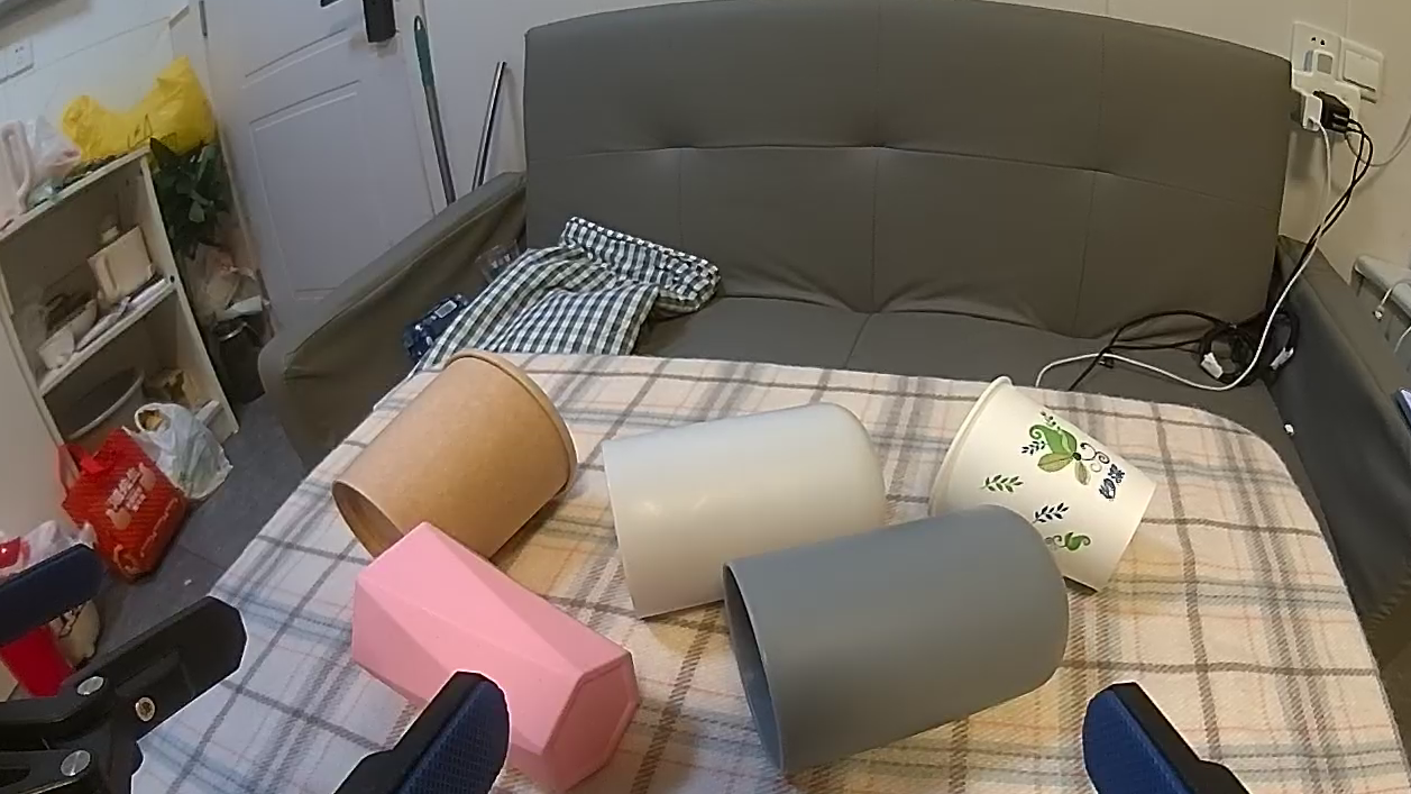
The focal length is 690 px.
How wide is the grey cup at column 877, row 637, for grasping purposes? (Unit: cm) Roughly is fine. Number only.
6
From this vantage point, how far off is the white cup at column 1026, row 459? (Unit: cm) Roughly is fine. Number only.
26
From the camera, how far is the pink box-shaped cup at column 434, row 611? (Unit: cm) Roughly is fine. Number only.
20
